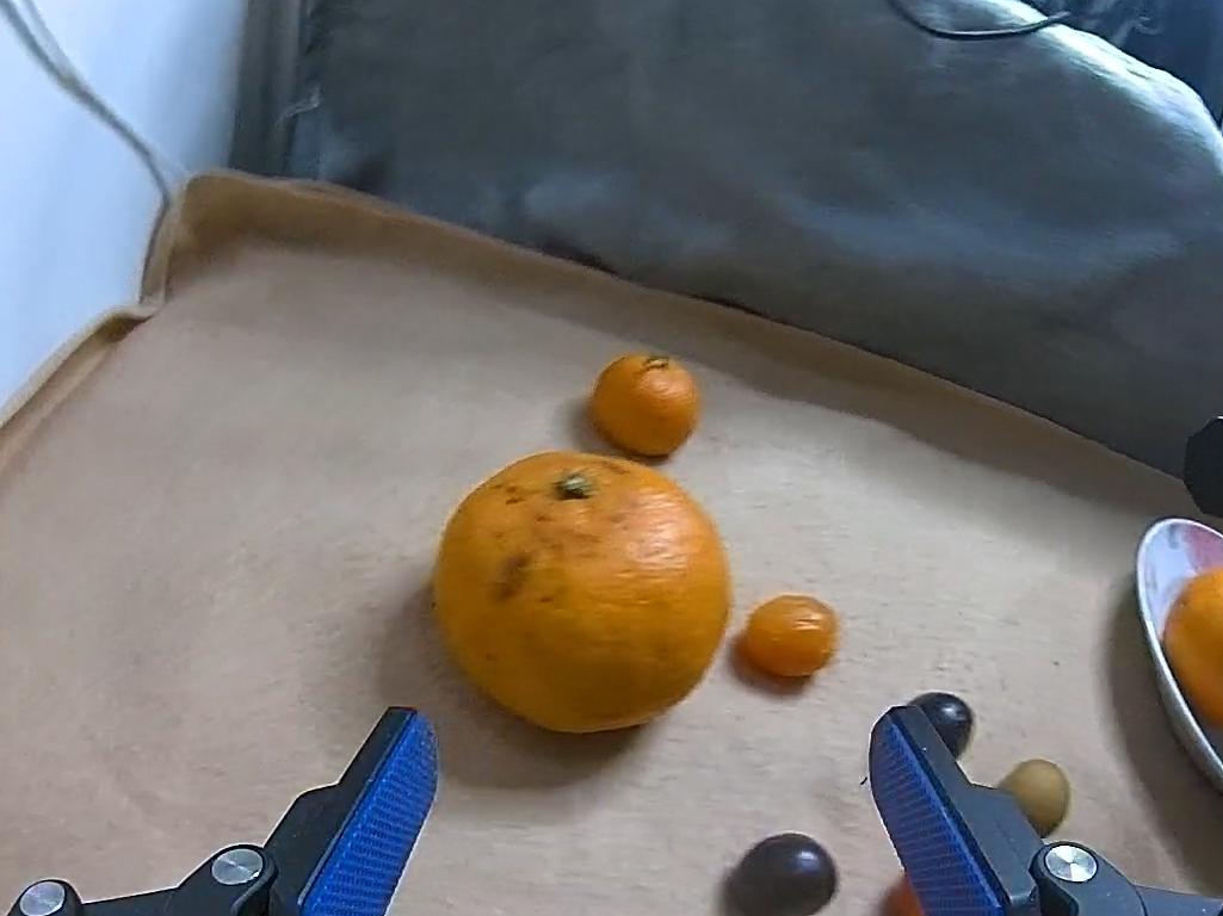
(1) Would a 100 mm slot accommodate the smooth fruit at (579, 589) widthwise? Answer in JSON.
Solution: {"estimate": true}
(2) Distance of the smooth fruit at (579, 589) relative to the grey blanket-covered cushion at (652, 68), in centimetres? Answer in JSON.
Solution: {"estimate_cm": 21}
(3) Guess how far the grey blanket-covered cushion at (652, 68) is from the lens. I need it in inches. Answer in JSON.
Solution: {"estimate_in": 10}
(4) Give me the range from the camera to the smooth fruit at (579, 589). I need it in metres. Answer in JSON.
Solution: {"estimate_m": 0.15}
